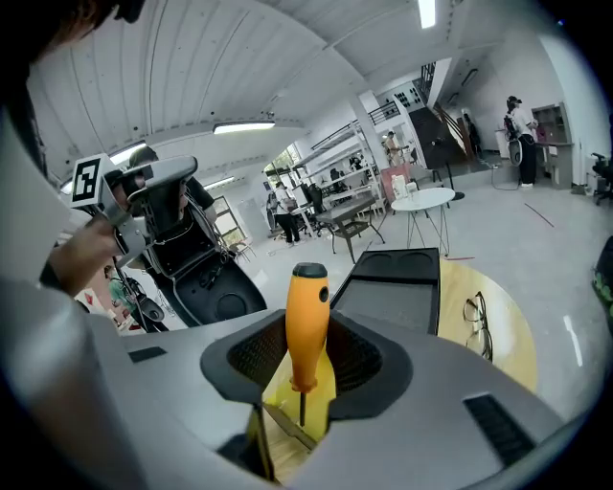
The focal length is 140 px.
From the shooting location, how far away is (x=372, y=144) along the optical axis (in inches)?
103.37

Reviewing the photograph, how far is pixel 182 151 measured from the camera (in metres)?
2.08

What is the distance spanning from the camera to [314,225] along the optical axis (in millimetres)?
3750

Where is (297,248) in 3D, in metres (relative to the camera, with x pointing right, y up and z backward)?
(-0.220, -0.149, -3.372)

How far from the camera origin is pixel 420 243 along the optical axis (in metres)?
1.48

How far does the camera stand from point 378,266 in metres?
0.31

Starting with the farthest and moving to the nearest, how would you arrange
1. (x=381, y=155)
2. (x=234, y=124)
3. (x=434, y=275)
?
(x=381, y=155) > (x=234, y=124) > (x=434, y=275)

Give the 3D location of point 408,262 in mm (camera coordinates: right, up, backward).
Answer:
(216, -44, -272)

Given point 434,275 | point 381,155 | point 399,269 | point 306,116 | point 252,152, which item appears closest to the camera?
point 434,275

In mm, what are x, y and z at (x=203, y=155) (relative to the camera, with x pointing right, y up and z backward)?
(-2440, 2046, -2719)

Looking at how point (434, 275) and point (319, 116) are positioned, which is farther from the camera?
point (319, 116)

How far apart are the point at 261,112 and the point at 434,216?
3587 mm

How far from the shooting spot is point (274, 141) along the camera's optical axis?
3.87 meters

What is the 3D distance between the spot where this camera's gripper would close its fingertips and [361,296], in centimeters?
21.5

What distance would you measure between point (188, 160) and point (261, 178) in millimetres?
6498

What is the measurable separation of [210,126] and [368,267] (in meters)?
3.06

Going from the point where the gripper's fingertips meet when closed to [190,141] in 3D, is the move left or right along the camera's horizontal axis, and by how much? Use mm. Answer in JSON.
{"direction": "left", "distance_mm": 2164}

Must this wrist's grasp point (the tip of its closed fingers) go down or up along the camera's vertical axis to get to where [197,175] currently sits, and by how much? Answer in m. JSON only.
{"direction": "up", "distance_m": 1.996}

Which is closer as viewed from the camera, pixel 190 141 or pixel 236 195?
pixel 190 141

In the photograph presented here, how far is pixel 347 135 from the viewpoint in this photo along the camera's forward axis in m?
2.65

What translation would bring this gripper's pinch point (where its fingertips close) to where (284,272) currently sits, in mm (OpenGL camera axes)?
(-389, -496, -2476)

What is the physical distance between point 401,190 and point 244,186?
610.5cm

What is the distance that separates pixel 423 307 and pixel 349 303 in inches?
5.42

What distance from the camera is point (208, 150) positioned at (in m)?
2.64

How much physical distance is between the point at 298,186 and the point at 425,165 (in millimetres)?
3930

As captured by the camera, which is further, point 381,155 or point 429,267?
point 381,155

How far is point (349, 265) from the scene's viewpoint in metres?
1.85
